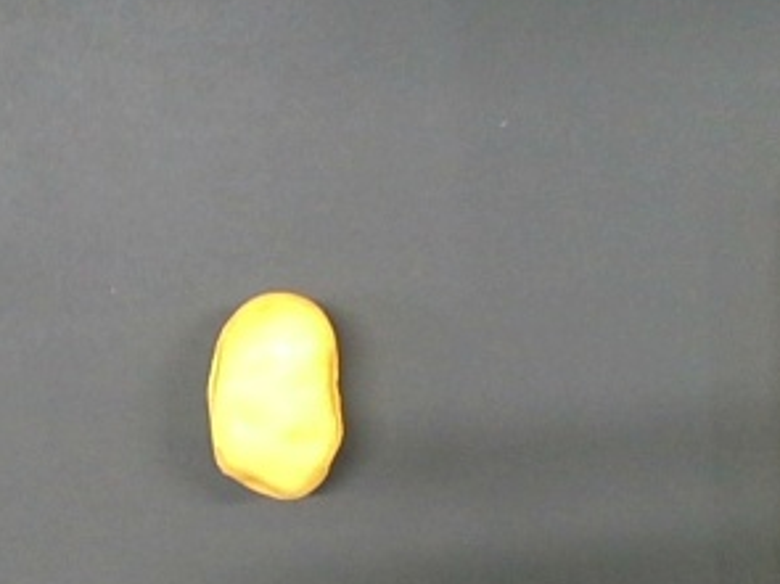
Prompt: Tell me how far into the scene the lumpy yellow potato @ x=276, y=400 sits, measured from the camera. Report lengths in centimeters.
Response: Roughly 44.3 centimeters.

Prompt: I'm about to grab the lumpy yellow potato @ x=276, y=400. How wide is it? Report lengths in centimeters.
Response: Roughly 5.7 centimeters.

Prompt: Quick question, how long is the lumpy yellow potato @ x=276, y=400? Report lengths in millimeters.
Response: Roughly 92 millimeters.

